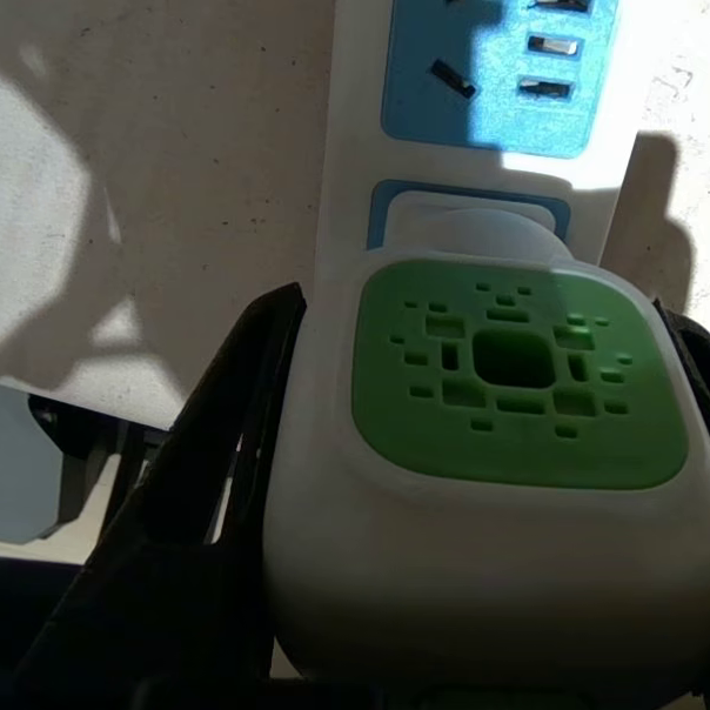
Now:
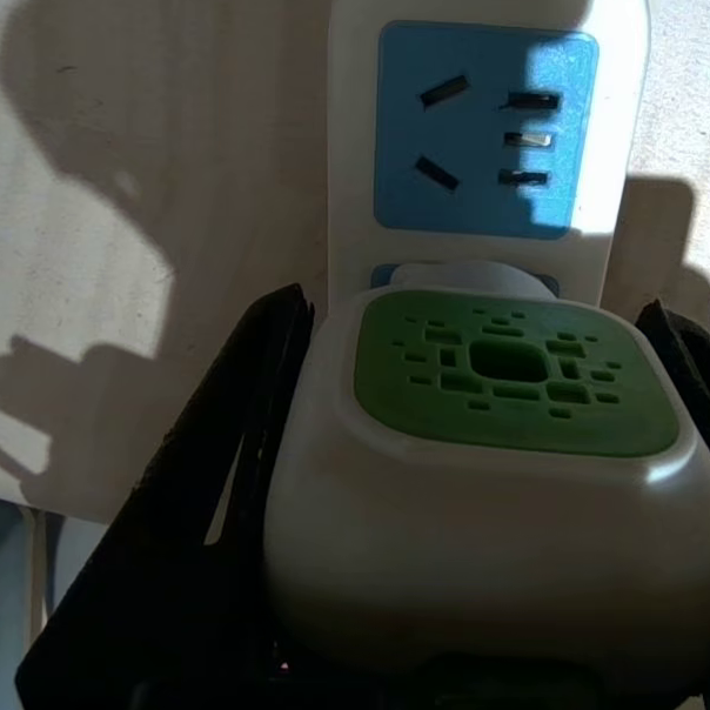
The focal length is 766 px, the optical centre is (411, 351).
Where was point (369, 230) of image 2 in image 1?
moved
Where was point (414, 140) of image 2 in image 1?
moved
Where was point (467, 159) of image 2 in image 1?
moved
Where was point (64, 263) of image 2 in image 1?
out of view
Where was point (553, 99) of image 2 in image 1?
moved
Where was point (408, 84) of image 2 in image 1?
moved
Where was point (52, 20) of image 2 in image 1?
out of view
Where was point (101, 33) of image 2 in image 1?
out of view
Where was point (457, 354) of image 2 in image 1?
on the gripper
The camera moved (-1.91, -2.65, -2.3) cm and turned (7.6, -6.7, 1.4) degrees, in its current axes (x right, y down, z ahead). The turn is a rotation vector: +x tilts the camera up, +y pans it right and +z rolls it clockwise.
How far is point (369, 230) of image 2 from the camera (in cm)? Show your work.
Same point in image 1: it moved, so can't triangulate
Depth by eye ≈ 13.4 cm
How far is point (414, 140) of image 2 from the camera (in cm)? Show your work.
Same point in image 1: it moved, so can't triangulate
Depth by eye ≈ 12.6 cm
